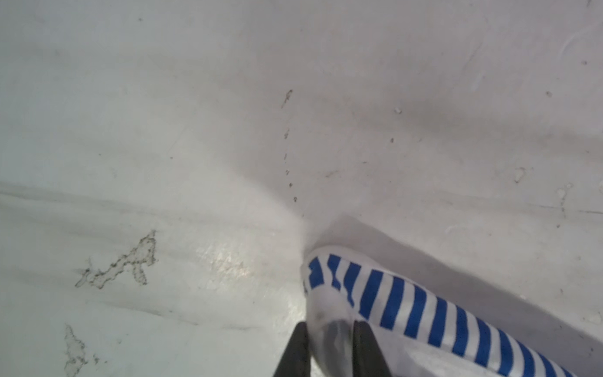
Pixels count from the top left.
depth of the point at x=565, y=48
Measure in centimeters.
That's 9.5 centimeters.
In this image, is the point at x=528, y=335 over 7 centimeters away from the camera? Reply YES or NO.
YES
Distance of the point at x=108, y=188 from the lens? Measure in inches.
Close to 5.4 inches.
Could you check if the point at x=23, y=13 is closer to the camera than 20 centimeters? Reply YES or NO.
YES
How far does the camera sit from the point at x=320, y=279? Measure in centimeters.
11.6 centimeters from the camera.
